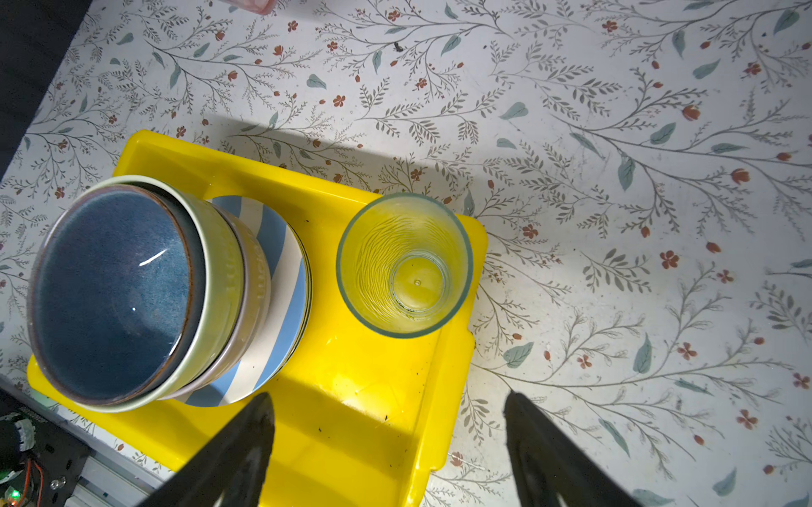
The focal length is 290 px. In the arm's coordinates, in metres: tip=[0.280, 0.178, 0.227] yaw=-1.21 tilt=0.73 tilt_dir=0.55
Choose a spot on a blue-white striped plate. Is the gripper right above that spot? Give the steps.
Blue-white striped plate: pixel (283, 263)
Spot straight below the gripper: (422, 350)
Error right in the image ≈ -0.137 m
Error up in the image ≈ 0.083 m
Image right, in the arm's axes = (cos(yaw), sin(yaw)) = (cos(-1.21), sin(-1.21)) = (0.353, -0.936)
Image up, in the arm's axes = (-sin(yaw), cos(yaw)) = (0.936, 0.353)
Move = error right · image right + error up · image up = -0.137 · (0.353, -0.936) + 0.083 · (0.936, 0.353) = (0.029, 0.158) m
Goal = tip + move = (0.280, 0.178) + (0.029, 0.158) = (0.309, 0.336) m
Length of the move = √(0.029² + 0.158²) = 0.161 m
Lined up (within 0.02 m)? 0.161 ≥ 0.02, so no
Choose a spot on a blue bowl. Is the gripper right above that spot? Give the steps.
Blue bowl: pixel (110, 294)
Spot straight below the gripper: (422, 350)
Error right in the image ≈ -0.255 m
Error up in the image ≈ 0.049 m
Image right, in the arm's axes = (cos(yaw), sin(yaw)) = (cos(-1.21), sin(-1.21)) = (0.353, -0.936)
Image up, in the arm's axes = (-sin(yaw), cos(yaw)) = (0.936, 0.353)
Move = error right · image right + error up · image up = -0.255 · (0.353, -0.936) + 0.049 · (0.936, 0.353) = (-0.044, 0.256) m
Goal = tip + move = (0.280, 0.178) + (-0.044, 0.256) = (0.236, 0.434) m
Length of the move = √((-0.044)² + 0.256²) = 0.260 m
Lined up (within 0.02 m)? 0.260 ≥ 0.02, so no
